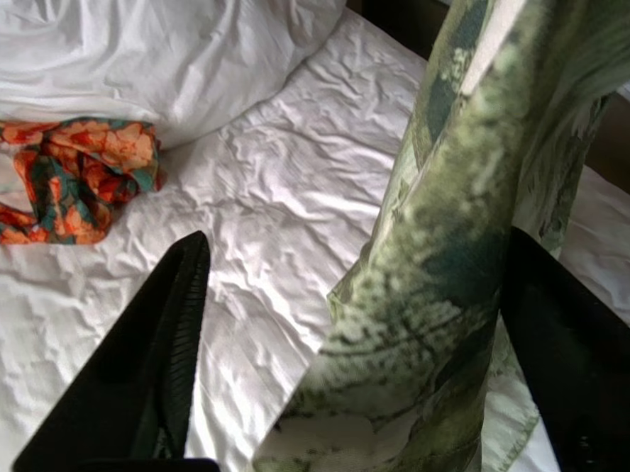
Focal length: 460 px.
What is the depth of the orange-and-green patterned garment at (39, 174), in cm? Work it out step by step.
Physical size ≈ 20.9 cm
Edges: (38, 123), (41, 242)
Size in the image = √((41 − 38)² + (242 − 123)²) = 119 px
Depth = focal length × physical size / size in the image = 460 × 20.9 / 119 = 80.8 cm
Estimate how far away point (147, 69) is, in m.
0.799
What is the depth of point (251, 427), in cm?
58.6
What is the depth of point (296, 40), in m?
0.927
